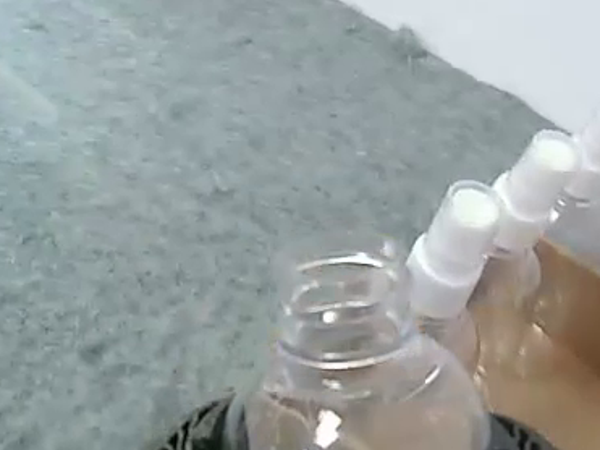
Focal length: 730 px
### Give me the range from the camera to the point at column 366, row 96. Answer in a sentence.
The camera sees the point at column 366, row 96 at a depth of 529 millimetres.

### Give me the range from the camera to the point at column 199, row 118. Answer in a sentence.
The camera sees the point at column 199, row 118 at a depth of 493 millimetres.

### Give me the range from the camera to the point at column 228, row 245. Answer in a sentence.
The camera sees the point at column 228, row 245 at a depth of 403 millimetres.

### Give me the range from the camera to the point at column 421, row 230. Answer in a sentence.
The camera sees the point at column 421, row 230 at a depth of 426 millimetres.

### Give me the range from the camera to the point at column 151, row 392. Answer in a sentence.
The camera sees the point at column 151, row 392 at a depth of 329 millimetres.

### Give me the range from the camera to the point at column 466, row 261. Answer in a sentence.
The camera sees the point at column 466, row 261 at a depth of 210 millimetres.

